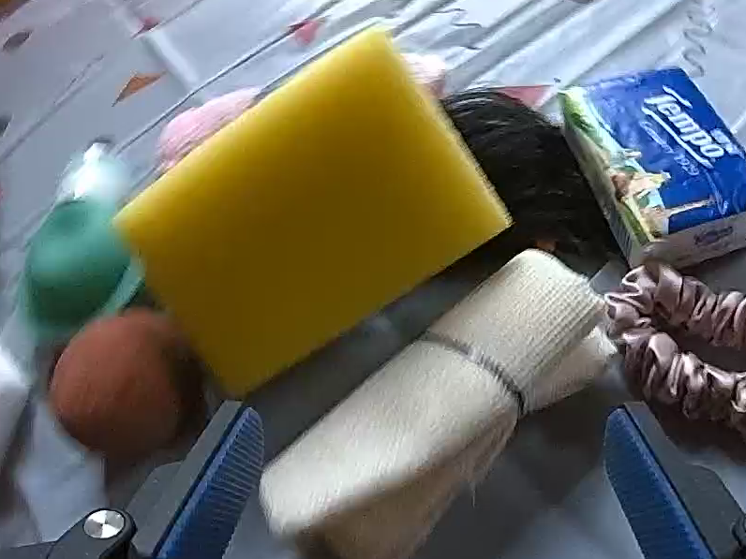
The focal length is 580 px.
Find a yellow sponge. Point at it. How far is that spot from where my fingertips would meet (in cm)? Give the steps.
Where the fingertips would meet: pixel (431, 401), depth ≈ 13.1 cm
Yellow sponge: pixel (343, 191), depth ≈ 15.6 cm
Ahead = object depth - fingertip depth = 15.6 - 13.1 = 2.5 cm
Right of the fingertips ≈ -2.4 cm
Down from the fingertips ≈ -5.1 cm
Distance = √(ahead² + right² + down²) = √(2.5² + (-2.4)² + (-5.1)²) = 6.2 cm
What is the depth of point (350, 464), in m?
0.14
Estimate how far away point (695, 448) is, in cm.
14.9
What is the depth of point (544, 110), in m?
0.23
